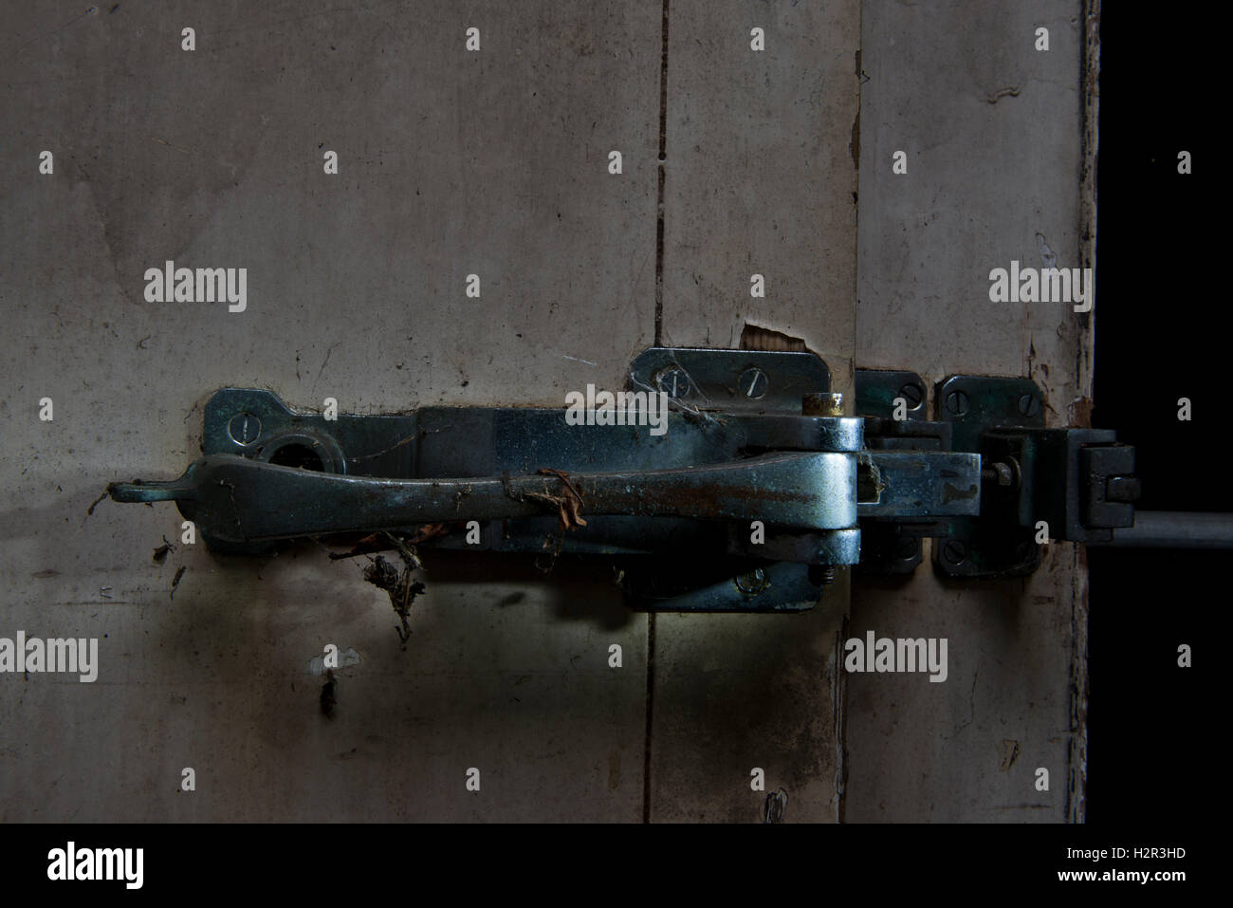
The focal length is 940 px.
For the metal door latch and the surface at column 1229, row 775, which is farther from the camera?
the surface at column 1229, row 775
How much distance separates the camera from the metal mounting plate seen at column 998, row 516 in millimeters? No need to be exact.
~324 mm
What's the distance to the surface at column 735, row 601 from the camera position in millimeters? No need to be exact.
~291 mm
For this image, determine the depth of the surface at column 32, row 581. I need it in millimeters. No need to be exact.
~280 mm
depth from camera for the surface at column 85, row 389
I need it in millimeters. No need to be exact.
~278 mm
